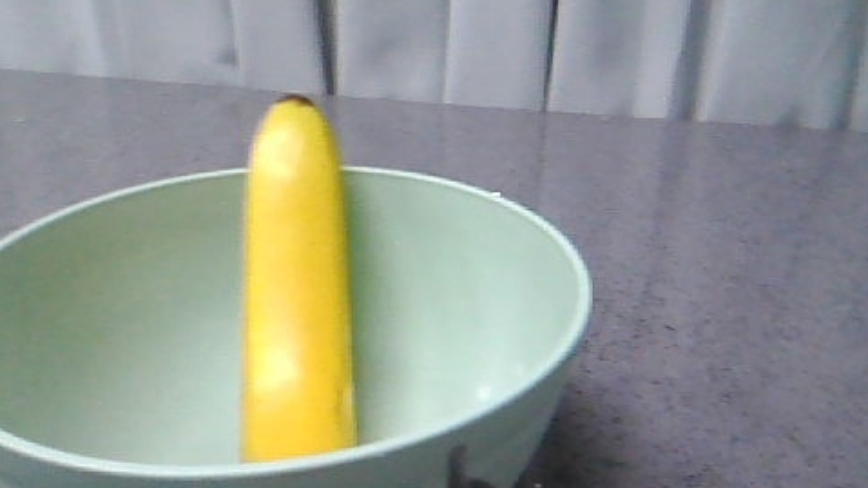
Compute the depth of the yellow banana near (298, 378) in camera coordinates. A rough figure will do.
31 centimeters
